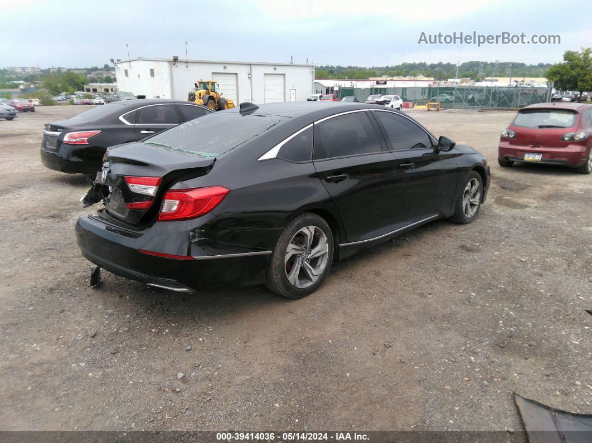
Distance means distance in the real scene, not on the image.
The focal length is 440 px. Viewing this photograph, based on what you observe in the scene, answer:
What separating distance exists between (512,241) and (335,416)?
372 cm

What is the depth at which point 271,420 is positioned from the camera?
2436mm

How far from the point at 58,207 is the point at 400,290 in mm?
5118

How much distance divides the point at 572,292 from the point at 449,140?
2136 mm

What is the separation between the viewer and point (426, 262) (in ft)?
14.9

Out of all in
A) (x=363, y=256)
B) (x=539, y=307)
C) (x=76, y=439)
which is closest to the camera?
(x=76, y=439)

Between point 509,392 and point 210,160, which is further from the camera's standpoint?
point 210,160

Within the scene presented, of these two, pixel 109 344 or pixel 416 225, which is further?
pixel 416 225

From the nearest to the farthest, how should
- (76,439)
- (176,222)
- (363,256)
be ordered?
1. (76,439)
2. (176,222)
3. (363,256)

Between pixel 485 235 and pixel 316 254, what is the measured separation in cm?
271

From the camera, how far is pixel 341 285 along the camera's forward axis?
4031 mm

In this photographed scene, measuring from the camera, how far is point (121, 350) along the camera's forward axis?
303 centimetres

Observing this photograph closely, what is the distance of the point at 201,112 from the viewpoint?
8766mm

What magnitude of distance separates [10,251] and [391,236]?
404 cm

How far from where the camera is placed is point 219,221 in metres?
3.04

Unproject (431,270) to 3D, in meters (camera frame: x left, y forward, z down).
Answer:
(-1.35, 4.37, 0.49)

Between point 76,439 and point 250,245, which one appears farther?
point 250,245

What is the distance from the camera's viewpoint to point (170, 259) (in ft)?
9.82

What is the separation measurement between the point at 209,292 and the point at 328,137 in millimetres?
1704

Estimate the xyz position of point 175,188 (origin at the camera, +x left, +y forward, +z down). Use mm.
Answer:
(836, 3037, -228)

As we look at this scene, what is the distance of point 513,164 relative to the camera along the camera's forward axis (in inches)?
403

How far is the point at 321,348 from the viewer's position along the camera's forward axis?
3078 mm

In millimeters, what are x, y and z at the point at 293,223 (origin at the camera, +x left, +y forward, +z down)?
(20, 3475, 18)
